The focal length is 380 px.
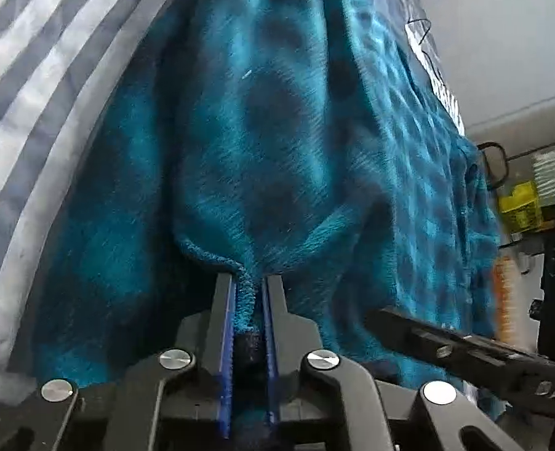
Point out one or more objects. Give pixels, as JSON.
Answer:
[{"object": "teal checked fleece shirt", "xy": [275, 96]}]

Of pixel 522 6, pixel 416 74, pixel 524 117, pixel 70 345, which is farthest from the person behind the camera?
pixel 524 117

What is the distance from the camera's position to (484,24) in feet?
5.624

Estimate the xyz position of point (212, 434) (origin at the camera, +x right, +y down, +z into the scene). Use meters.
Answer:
(-0.012, 0.042, 0.066)

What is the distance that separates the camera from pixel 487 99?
2.196 meters

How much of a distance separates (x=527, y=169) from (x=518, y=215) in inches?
15.01

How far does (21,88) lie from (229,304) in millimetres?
116

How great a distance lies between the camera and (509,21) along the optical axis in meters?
1.650

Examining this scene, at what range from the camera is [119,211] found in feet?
0.442

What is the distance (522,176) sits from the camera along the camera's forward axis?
231.8 centimetres

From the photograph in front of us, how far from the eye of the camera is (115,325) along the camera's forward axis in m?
0.124

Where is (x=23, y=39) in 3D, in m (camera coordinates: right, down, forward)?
(-0.105, -0.076, 0.117)

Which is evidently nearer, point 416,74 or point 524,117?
point 416,74

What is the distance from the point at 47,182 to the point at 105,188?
0.024 m

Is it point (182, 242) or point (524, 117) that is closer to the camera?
point (182, 242)

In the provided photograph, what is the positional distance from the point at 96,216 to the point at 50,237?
0.79 inches

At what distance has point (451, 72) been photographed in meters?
2.051

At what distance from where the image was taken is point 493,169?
226.3cm
